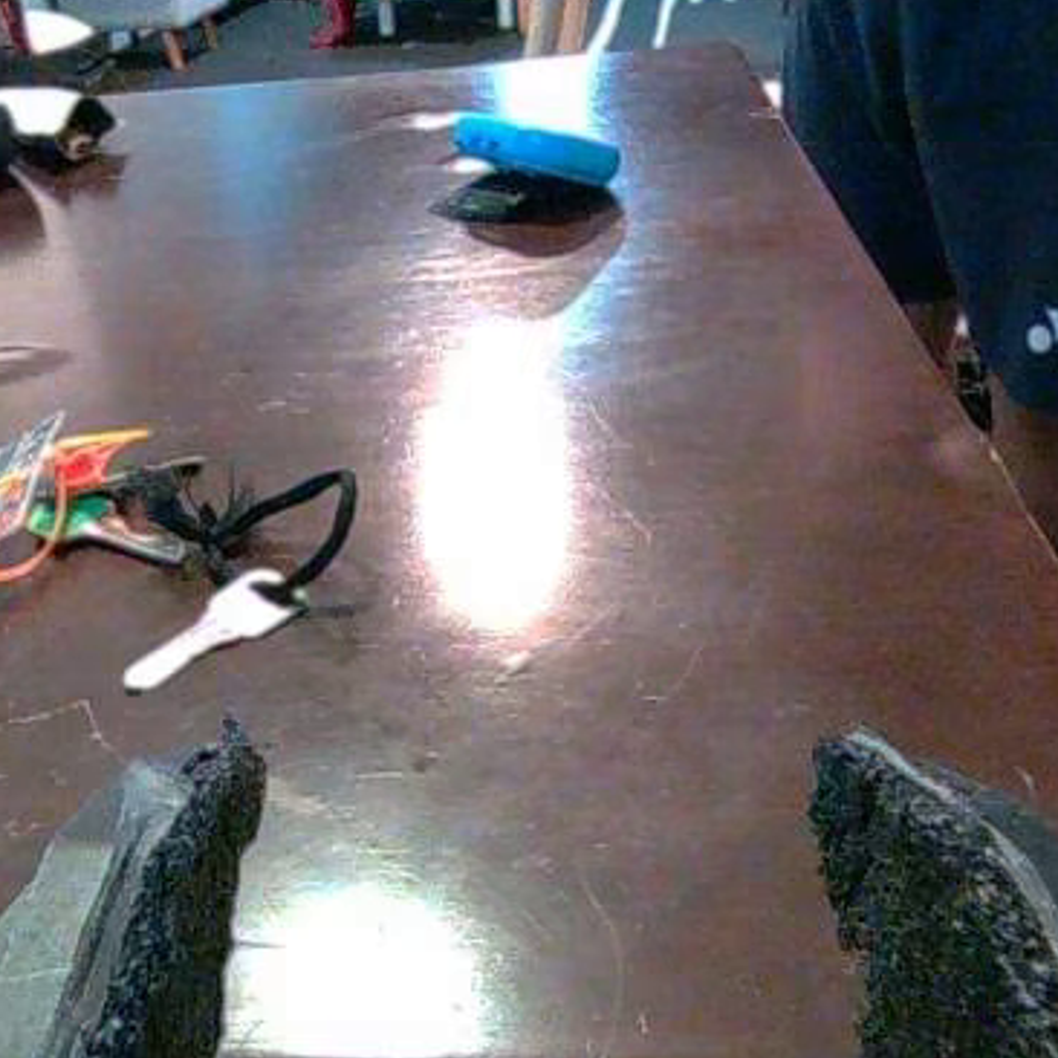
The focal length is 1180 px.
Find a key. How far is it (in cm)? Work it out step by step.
Pixel: (241, 614)
Opposite edges: (127, 689), (267, 596)
Apparent size = sqrt((267 - 127)^2 + (689 - 596)^2) = 168 px
True size: about 4.3 cm
Depth = focal length * true size / apparent size = 1180 * 4.3 / 168 = 30.2 cm
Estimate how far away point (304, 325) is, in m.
0.442
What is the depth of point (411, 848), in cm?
22.8
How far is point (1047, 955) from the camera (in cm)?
7.9
